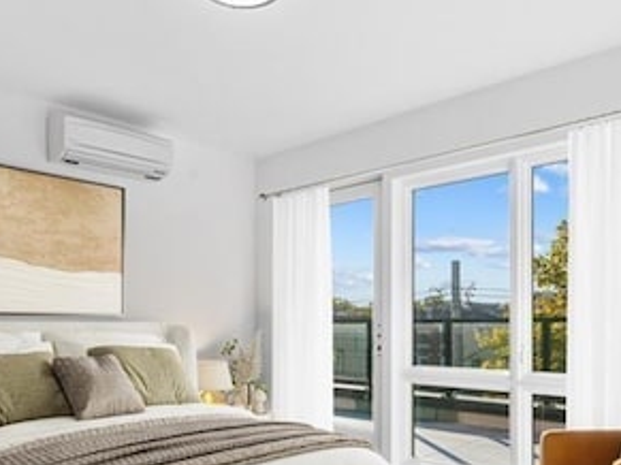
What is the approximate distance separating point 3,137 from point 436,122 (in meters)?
2.62

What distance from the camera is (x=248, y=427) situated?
2629 millimetres

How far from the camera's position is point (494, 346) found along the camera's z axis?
3.85m

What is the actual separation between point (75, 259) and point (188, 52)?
1485 mm

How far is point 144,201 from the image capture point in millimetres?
4391

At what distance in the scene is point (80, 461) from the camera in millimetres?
2003

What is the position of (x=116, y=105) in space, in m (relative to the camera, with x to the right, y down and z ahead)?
(-1.22, -0.77, 4.01)

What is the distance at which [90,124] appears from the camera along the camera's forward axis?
3.93 metres

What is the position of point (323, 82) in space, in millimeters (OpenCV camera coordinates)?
(63, -834, 3729)

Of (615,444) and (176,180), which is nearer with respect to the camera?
(615,444)

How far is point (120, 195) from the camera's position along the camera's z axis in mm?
4190

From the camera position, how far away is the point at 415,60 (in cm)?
347

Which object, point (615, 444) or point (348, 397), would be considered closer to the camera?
point (615, 444)

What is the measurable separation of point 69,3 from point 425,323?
9.19 ft

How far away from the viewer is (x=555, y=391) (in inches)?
138

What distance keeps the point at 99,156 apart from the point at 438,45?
2.13 metres

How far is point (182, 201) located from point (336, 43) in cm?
188

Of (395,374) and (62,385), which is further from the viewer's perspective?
(395,374)

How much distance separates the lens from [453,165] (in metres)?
4.07

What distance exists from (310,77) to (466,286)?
1.62 metres

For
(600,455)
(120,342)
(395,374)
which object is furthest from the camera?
(395,374)

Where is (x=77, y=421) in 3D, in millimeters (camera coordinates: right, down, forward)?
(-1063, 863, 2719)

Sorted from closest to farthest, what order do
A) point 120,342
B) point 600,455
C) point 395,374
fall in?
point 600,455 < point 120,342 < point 395,374
